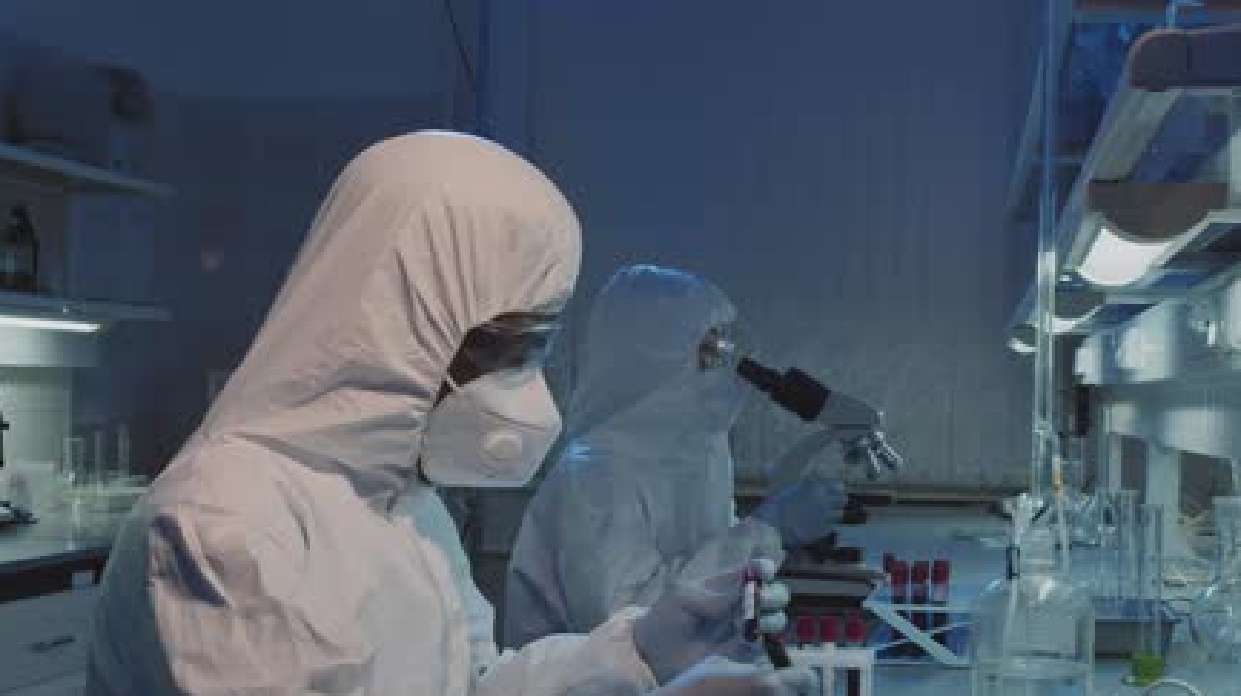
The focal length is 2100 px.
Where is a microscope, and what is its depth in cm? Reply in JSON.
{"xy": [855, 448], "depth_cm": 322.9}
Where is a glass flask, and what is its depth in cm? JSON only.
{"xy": [1033, 660], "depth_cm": 191.7}
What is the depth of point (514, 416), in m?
1.802
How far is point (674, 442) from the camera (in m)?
3.086
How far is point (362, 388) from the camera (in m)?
1.687
